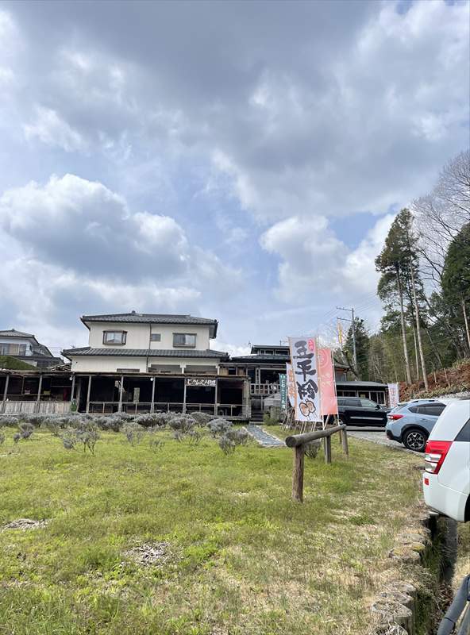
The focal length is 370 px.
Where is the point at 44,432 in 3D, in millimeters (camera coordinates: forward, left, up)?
(14555, 7438, -4469)

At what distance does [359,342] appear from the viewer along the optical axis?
46.3 m

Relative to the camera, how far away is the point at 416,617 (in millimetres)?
2641

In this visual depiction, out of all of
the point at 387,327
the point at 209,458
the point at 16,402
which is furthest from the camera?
the point at 387,327

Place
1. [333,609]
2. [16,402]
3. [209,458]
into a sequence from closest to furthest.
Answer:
1. [333,609]
2. [209,458]
3. [16,402]

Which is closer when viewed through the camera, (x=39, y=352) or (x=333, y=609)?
(x=333, y=609)

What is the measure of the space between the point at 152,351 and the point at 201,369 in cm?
401

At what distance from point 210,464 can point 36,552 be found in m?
4.70

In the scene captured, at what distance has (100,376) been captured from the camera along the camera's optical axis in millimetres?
24016

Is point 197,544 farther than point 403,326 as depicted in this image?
No

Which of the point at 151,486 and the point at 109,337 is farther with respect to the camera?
the point at 109,337

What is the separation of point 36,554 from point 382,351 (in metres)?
42.0

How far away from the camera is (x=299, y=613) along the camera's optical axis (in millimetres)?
2545

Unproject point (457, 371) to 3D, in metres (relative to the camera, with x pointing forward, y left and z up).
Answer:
(27.69, -16.50, -4.03)

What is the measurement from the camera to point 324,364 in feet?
34.5

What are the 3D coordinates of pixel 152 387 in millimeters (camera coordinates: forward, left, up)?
(23641, 5199, -4446)

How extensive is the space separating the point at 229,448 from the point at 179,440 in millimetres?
2795

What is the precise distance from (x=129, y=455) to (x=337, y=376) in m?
26.8

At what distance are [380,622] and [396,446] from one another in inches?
446

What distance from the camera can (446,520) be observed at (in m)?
5.37

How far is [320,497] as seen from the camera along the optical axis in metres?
5.59

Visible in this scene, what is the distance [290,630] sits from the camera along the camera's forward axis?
237cm

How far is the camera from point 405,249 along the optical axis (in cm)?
3369
